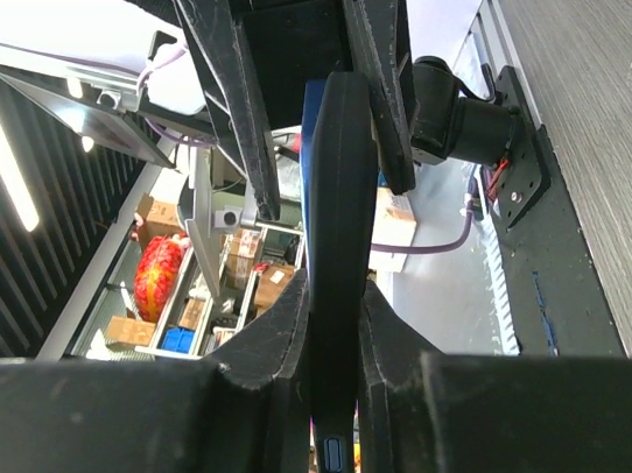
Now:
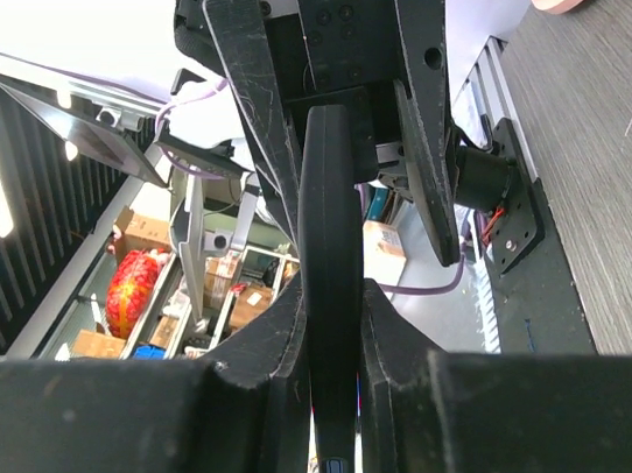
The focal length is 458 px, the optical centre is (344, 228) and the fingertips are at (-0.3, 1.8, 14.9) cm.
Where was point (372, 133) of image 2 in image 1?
[340, 57]
